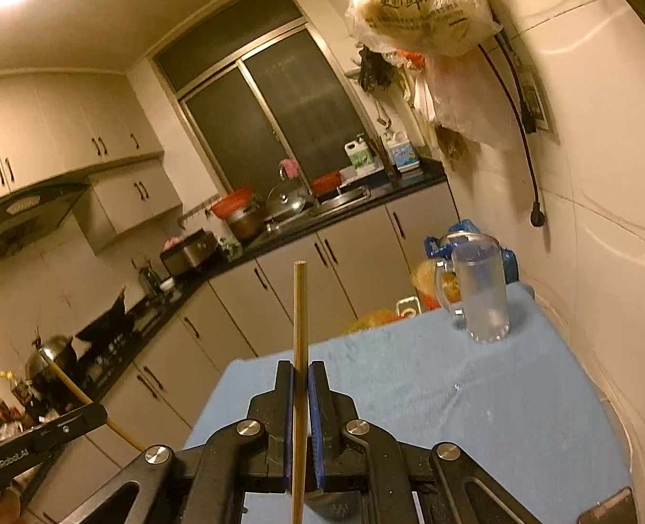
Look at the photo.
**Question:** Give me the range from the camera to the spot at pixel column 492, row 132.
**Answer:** 1.6 ft

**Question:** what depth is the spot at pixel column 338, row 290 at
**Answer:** 5.3 ft

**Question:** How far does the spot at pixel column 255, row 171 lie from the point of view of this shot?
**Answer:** 6.4 ft

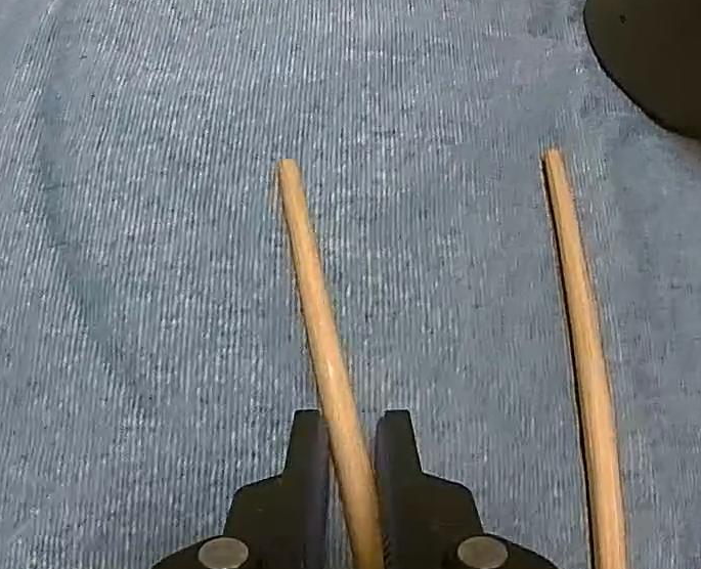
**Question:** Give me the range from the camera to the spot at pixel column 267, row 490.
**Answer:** 0.3 ft

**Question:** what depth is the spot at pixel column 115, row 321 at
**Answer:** 0.5 ft

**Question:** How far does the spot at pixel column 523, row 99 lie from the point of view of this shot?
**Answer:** 0.6 ft

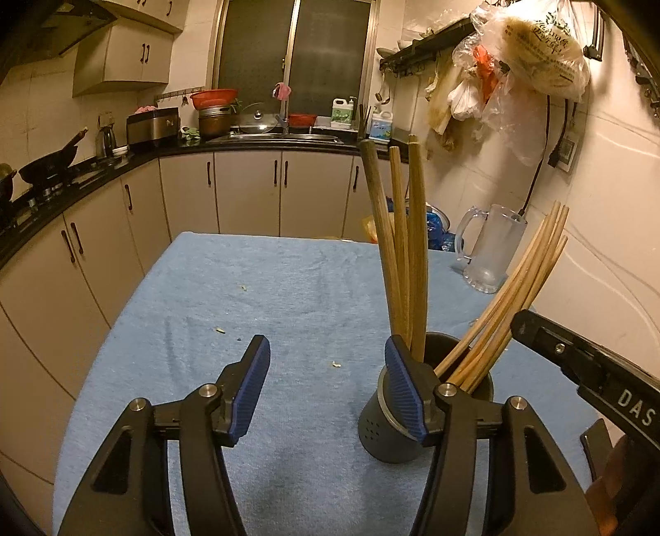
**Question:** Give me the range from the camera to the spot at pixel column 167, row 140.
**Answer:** 3.7 ft

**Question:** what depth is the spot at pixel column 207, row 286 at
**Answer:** 1.2 ft

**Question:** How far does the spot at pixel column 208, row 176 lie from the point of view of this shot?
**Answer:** 4.0 ft

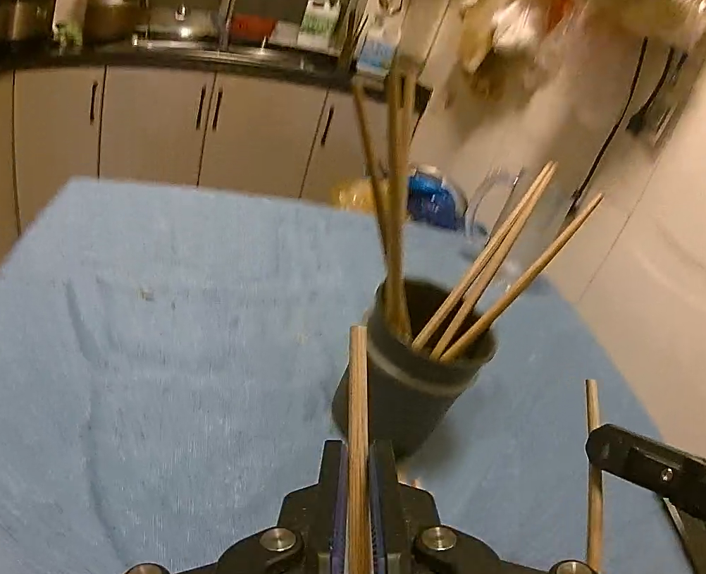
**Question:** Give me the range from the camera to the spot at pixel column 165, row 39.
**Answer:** 4.8 ft

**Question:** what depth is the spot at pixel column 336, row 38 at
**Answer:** 5.6 ft

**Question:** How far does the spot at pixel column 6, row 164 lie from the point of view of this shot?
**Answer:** 3.7 ft

